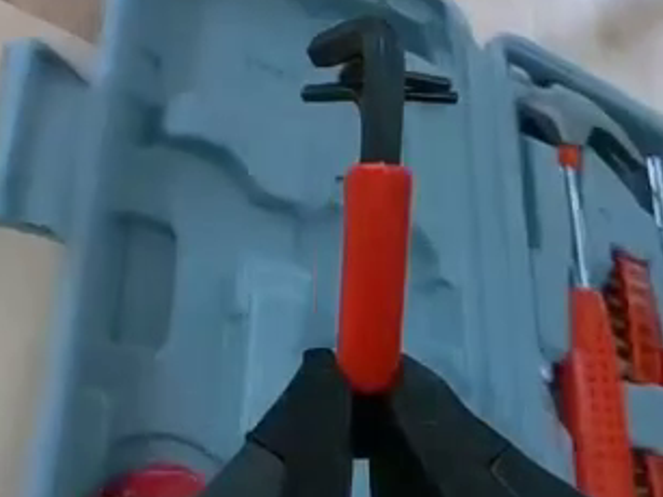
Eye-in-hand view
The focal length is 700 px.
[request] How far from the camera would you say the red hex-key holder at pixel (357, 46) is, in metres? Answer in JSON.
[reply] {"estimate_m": 0.106}
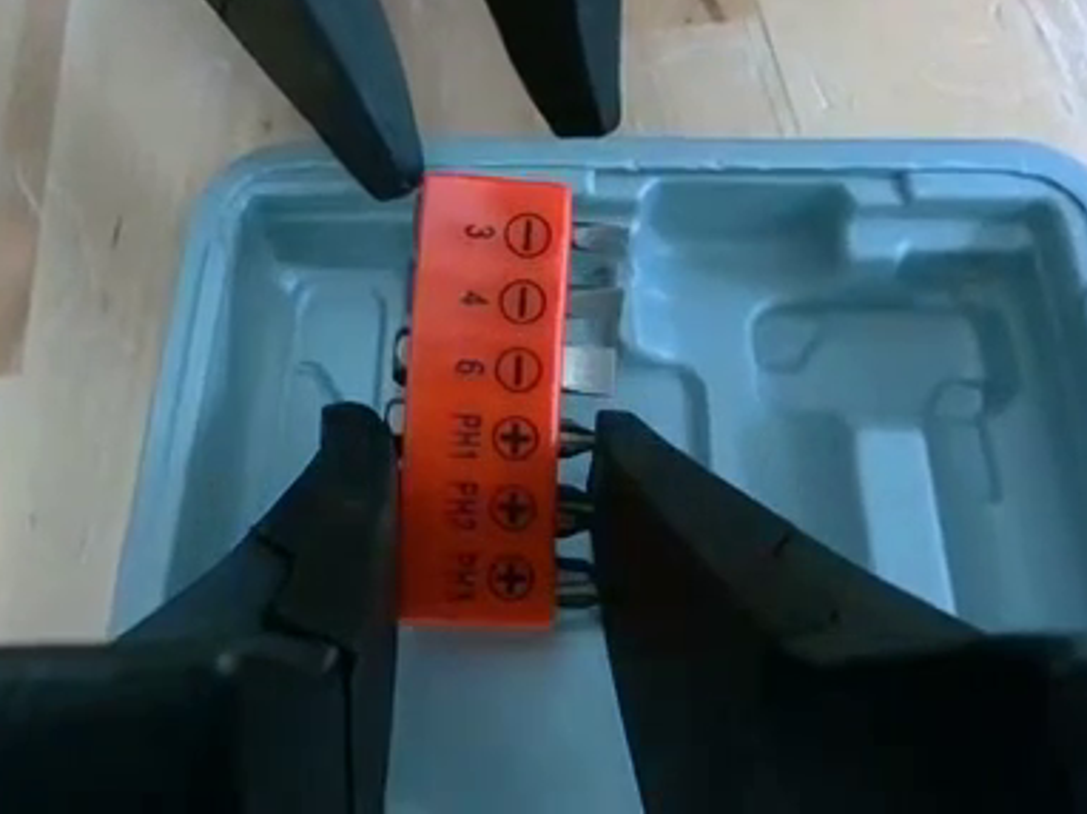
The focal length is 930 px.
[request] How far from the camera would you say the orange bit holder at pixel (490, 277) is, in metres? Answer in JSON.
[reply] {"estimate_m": 0.112}
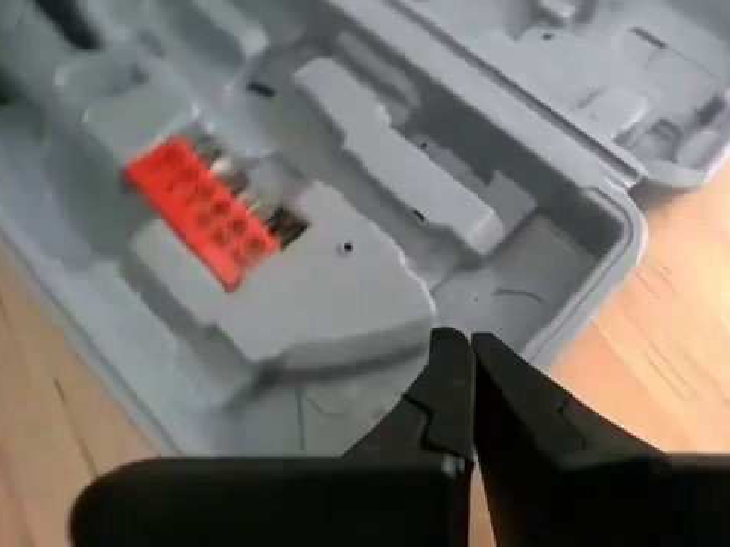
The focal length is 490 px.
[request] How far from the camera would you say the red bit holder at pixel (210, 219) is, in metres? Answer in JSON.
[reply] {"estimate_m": 0.123}
